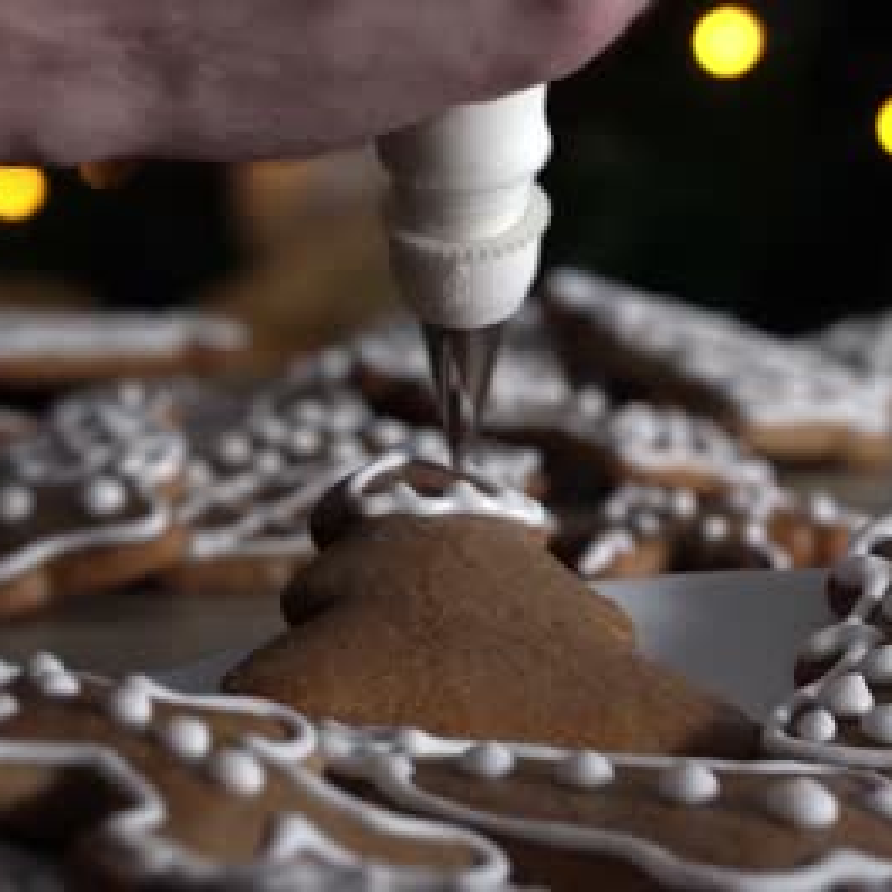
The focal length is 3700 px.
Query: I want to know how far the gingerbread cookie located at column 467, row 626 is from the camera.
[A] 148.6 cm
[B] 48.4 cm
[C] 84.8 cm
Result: [B]
